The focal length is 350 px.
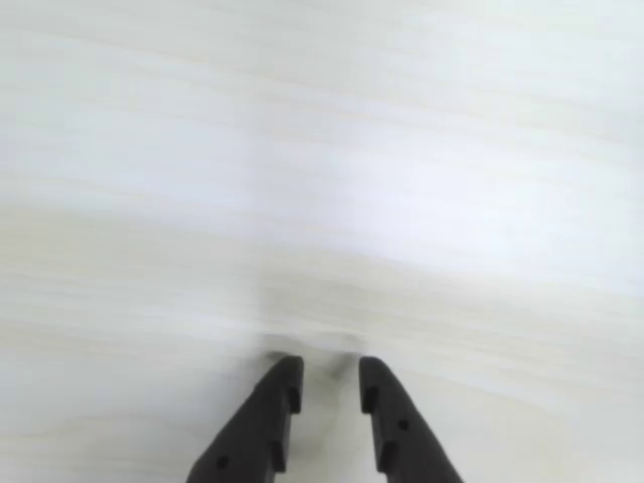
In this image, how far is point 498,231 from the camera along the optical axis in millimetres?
128

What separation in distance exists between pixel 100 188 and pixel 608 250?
186mm

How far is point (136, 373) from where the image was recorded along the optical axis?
0.12 meters

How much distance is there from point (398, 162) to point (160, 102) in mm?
88

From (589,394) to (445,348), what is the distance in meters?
0.06

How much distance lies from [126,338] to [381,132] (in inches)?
4.63

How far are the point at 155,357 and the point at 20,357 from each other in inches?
1.87

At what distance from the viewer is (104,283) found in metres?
0.12

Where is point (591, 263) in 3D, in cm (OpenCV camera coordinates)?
(11.0, 0.0, 12.9)

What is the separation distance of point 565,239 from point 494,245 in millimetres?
26

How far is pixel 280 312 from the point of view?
126 mm

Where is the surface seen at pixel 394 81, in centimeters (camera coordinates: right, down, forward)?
(3.6, -6.6, 12.6)

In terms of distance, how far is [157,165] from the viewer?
0.407 ft

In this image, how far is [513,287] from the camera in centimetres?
12.8

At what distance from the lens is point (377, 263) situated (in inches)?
5.00

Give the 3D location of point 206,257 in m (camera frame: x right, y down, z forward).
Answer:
(-0.031, -0.003, 0.125)

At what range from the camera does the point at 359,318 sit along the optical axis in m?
0.13

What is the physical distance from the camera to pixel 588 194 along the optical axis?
0.13m
